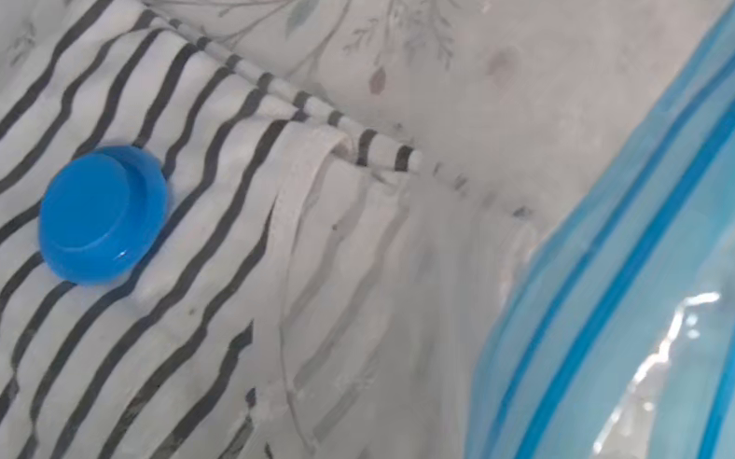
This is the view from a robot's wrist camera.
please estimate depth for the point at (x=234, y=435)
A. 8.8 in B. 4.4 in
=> A
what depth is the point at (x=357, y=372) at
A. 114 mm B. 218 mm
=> B
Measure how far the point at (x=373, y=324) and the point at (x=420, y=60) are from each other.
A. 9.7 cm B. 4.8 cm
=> A
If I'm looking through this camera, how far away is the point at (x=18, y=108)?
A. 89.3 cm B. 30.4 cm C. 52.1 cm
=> B
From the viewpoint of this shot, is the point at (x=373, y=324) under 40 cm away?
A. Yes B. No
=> A
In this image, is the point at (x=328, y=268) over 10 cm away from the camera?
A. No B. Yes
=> B
